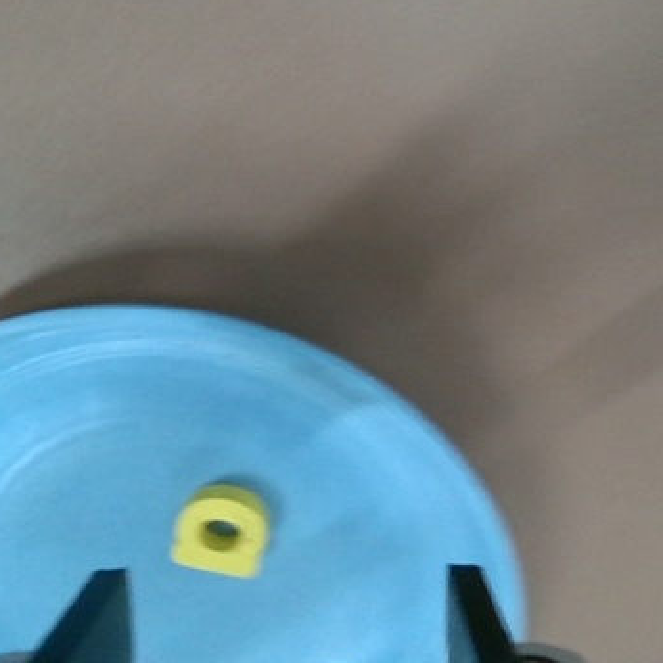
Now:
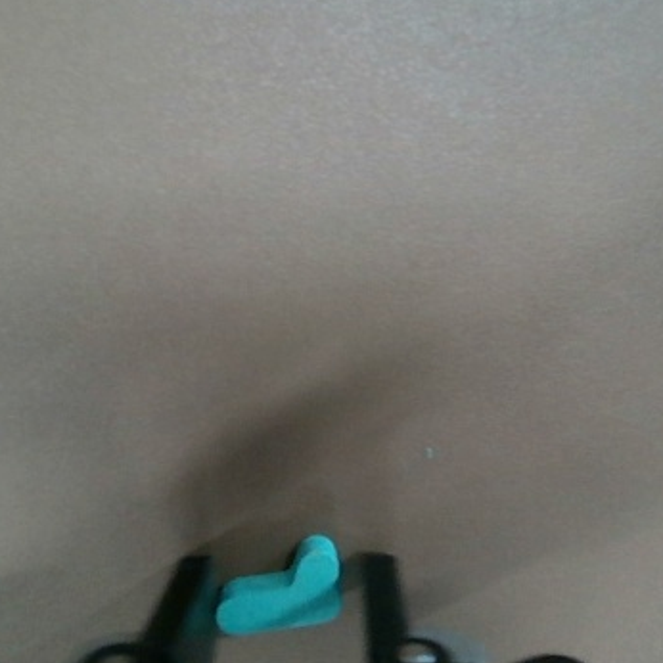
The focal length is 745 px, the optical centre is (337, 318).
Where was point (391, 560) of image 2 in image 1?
on the gripper
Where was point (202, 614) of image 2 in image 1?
on the gripper
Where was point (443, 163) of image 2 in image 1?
out of view
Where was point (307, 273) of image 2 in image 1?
out of view
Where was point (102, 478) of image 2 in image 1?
out of view
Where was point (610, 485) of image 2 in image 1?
out of view
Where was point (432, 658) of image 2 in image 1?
on the gripper
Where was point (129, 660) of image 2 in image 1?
on the gripper
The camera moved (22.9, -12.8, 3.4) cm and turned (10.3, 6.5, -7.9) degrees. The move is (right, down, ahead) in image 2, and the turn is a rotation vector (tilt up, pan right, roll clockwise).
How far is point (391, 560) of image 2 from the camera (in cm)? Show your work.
Match in image 1: it moves with the camera, so can't triangulate
Depth by eye ≈ 15.4 cm
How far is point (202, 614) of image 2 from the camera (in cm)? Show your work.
Match in image 1: it moves with the camera, so can't triangulate
Depth by eye ≈ 14.9 cm
